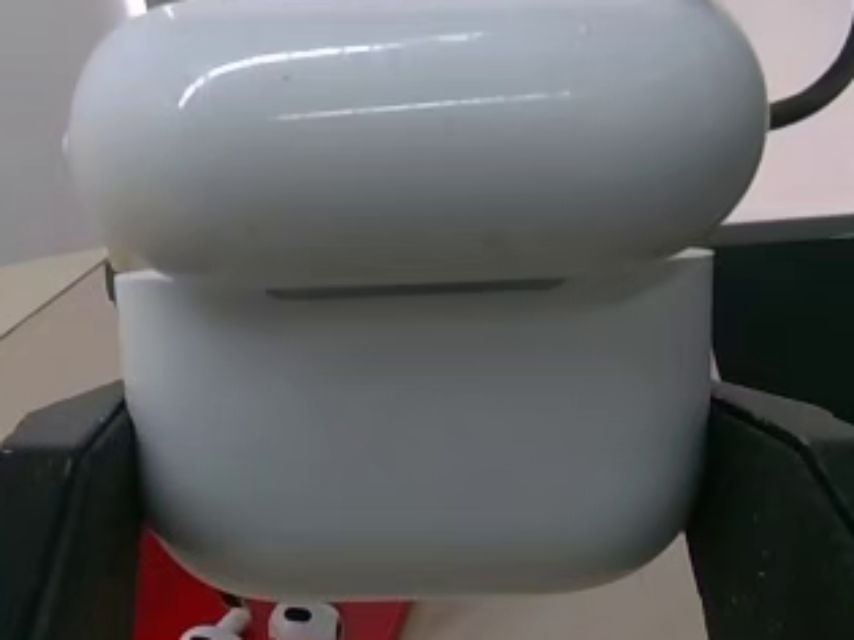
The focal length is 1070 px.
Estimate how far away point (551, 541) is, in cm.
8.6
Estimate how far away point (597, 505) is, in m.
0.085
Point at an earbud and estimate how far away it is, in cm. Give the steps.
Location: (305, 627)
Edge pixels: (269, 630), (342, 630)
Apparent span = 342 - 269 = 73 px
Real span ≈ 1.7 cm
Depth = focal length · real span / apparent span = 1070 · 1.7 / 73 = 24.9 cm
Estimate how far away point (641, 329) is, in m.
0.081
